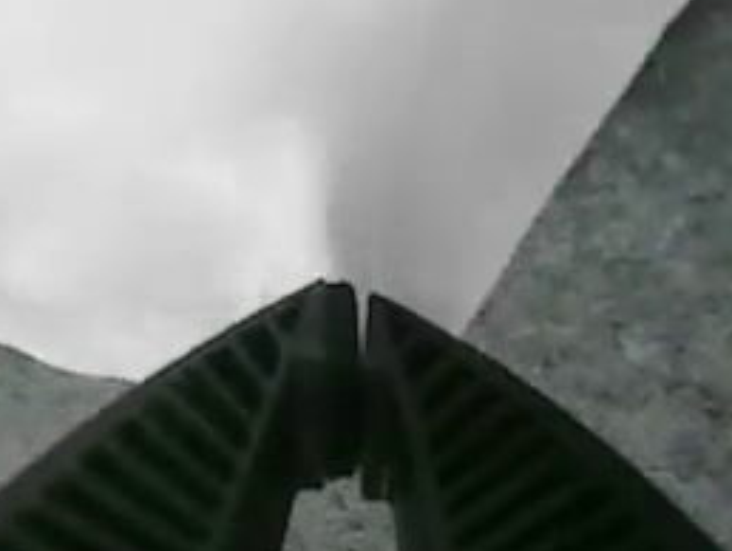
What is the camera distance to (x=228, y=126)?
13.8cm

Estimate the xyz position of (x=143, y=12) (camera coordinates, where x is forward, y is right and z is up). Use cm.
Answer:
(13.6, -2.4, 2.8)

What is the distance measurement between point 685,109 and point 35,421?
0.335ft

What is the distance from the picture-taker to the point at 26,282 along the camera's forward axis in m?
0.163

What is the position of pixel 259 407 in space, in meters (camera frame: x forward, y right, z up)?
(0.114, -0.009, -0.011)

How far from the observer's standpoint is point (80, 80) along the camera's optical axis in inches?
5.65

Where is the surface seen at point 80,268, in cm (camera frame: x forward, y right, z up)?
(15.8, -3.4, 0.1)

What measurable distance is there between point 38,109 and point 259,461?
2.30 inches

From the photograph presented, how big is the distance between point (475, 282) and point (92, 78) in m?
0.048

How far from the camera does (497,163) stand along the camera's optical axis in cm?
13.3

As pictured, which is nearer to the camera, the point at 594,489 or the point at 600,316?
the point at 594,489

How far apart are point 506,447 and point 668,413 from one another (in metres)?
0.070

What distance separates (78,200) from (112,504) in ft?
0.195

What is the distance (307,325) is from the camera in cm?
12.7

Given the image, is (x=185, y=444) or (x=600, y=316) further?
(x=600, y=316)

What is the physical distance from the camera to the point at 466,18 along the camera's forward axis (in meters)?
0.128

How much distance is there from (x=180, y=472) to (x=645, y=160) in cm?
6.5

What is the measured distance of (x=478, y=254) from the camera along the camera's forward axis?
0.139 meters

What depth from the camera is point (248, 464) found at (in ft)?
0.350

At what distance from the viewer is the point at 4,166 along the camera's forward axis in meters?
0.154
